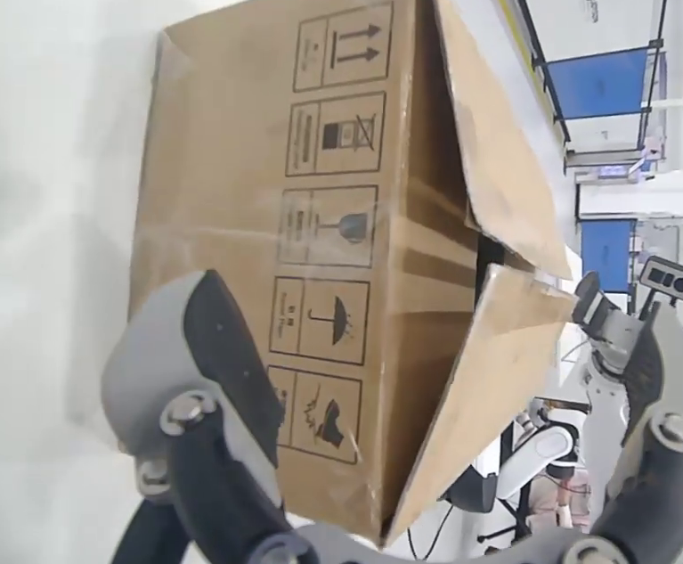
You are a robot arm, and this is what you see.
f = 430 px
At what distance from the camera does the spot at (279, 323) appear in inches? Round it.
Answer:
8
Judging from the image, how far is the spot at (662, 358) from the spot at (671, 148) in inches? Round it.
Answer:
274
Assess if the spot at (275, 520) is at a larger distance from the camera than the spot at (671, 148). (yes/no)
Answer:
No.
What's the camera depth reading for the spot at (193, 197) in inches? Round it.
Answer:
9
How far away does the spot at (662, 358) sit from the point where this was shot in inches? Round it.
Answer:
3
How far from the camera would you say the spot at (389, 132) is in inches? Round it.
Answer:
7
Tell me if the spot at (628, 230) is nearer to the camera than 400 in. (yes/no)
Answer:
Yes.
